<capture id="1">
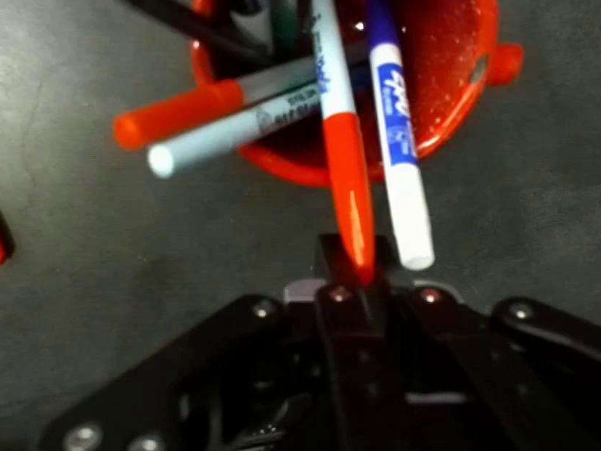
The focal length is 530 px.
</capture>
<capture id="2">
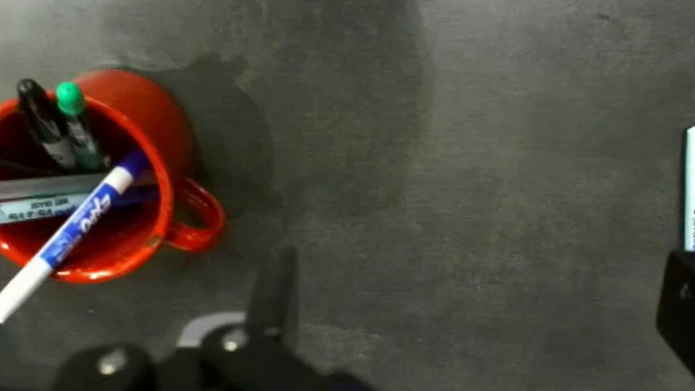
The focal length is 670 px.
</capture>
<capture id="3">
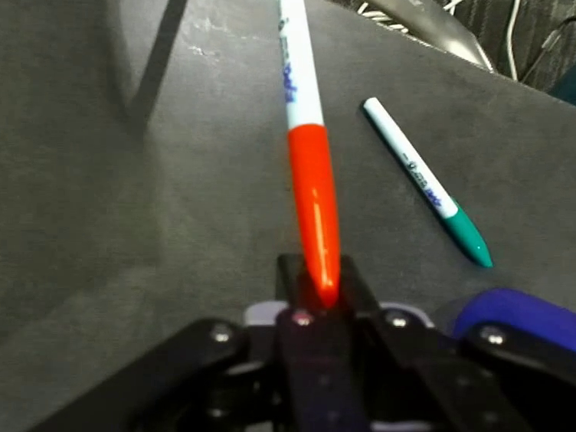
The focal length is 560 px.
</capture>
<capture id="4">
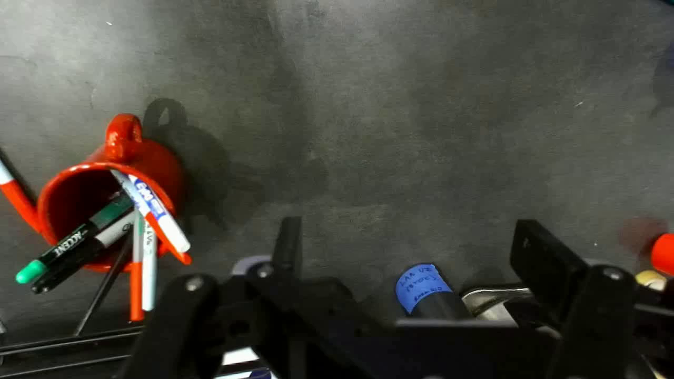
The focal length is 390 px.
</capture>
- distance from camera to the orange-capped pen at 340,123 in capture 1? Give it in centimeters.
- 15.6 cm, roughly.
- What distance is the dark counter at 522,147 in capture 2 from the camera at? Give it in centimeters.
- The depth is 37.5 cm.
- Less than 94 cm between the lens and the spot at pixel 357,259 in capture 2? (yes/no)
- Yes
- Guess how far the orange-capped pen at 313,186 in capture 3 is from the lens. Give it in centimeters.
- That's 15.8 cm.
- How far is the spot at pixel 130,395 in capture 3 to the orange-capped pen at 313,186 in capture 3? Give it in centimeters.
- About 8.2 cm apart.
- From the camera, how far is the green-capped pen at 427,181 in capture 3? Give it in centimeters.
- It's about 34.8 cm away.
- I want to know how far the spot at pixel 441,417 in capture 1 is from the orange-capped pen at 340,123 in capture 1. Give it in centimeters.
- They're about 9.0 cm apart.
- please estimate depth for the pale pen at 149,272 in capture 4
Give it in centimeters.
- Its depth is about 28.3 cm.
